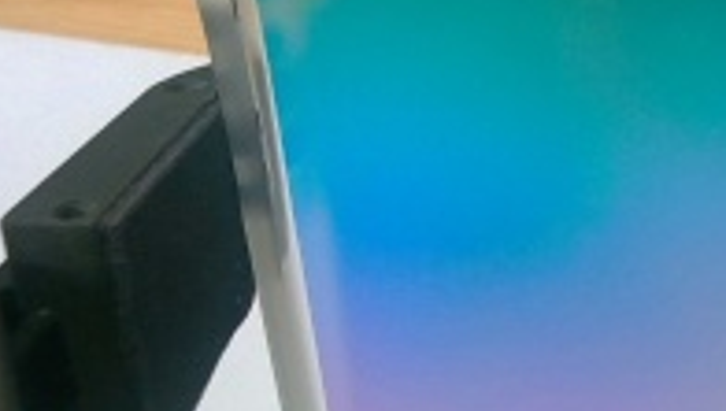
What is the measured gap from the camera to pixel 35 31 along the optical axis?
44.8cm

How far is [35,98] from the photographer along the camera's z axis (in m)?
0.38

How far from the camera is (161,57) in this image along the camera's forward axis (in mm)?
376

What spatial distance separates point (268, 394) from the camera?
10.53 inches

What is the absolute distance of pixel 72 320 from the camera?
7.4 centimetres

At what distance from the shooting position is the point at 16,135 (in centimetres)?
37.2
